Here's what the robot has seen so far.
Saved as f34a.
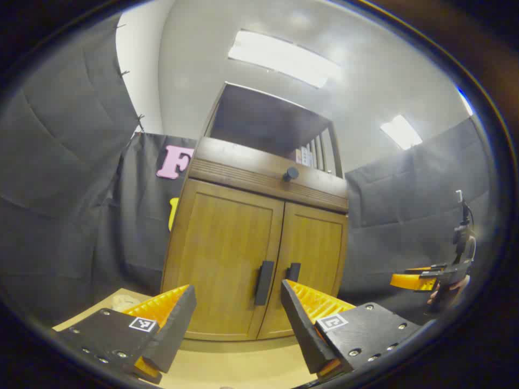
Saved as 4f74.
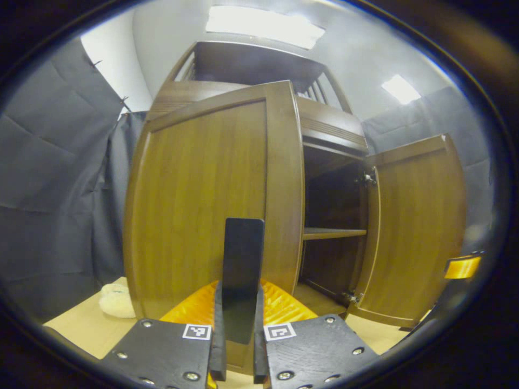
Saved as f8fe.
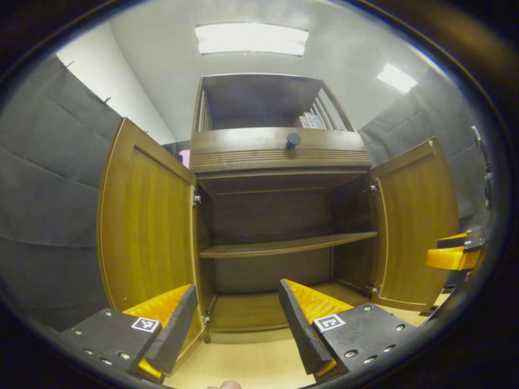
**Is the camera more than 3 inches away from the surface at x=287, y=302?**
yes

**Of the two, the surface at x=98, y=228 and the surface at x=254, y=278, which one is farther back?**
the surface at x=254, y=278

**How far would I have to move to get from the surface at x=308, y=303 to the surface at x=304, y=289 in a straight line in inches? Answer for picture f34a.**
approximately 0.8 inches

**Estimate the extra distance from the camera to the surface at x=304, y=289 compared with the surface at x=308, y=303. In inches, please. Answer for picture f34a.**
approximately 0.8 inches

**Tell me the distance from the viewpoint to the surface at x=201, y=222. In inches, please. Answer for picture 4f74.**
approximately 5.3 inches

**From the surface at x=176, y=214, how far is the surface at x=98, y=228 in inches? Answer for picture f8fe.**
approximately 7.6 inches

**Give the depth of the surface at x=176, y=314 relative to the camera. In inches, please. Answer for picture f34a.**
approximately 2.7 inches

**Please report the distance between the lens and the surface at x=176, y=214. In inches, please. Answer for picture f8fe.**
approximately 12.4 inches

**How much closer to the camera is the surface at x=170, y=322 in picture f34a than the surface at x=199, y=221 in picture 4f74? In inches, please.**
3.1 inches

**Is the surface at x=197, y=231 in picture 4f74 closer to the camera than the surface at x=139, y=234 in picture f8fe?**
yes

